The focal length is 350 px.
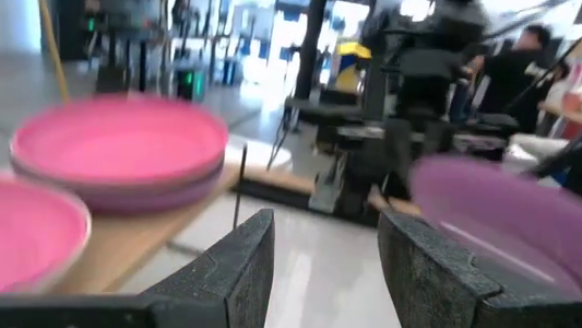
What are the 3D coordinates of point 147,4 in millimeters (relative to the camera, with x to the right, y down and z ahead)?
(-1522, -1690, 3781)

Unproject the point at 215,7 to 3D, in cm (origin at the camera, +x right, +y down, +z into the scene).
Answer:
(-96.6, -200.9, 456.0)

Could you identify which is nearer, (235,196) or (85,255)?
(85,255)

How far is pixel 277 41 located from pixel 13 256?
183.49 inches

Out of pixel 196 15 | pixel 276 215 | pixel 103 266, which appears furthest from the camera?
pixel 196 15

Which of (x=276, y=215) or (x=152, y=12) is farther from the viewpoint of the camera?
(x=152, y=12)

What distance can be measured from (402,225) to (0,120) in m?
3.691

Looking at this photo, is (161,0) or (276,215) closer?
(276,215)

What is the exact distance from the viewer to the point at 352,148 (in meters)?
0.432

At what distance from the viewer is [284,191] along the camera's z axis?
74.4 centimetres

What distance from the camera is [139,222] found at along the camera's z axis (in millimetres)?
293

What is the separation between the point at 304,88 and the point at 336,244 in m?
0.595

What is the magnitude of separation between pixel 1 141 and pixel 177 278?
127.49 inches

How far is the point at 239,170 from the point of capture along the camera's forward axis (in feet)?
1.467

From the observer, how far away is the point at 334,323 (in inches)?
17.05

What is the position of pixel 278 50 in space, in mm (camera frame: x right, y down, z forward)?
(-156, -1470, 4627)

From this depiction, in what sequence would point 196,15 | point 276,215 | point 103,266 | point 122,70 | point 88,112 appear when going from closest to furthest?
1. point 103,266
2. point 88,112
3. point 276,215
4. point 122,70
5. point 196,15

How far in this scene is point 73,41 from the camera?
432.9cm

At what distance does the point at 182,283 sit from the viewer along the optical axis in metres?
0.063

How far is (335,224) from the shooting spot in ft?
2.214

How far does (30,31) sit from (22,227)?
602.4 centimetres

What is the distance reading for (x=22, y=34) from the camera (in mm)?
4824

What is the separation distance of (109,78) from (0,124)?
98.3cm
